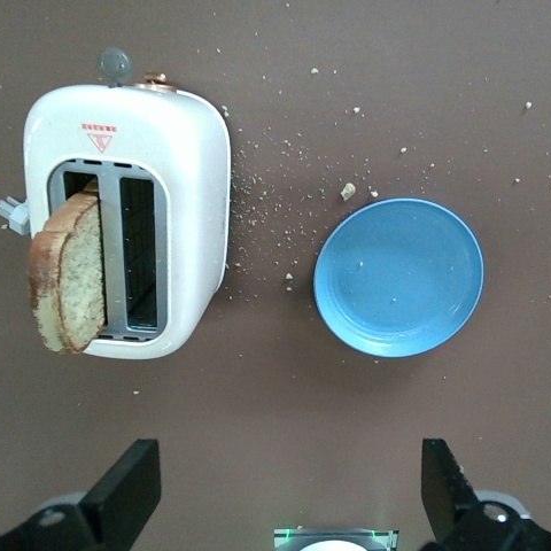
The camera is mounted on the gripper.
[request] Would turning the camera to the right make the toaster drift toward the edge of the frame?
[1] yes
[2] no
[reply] 1
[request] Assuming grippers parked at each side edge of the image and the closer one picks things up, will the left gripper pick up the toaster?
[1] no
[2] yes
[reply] 2
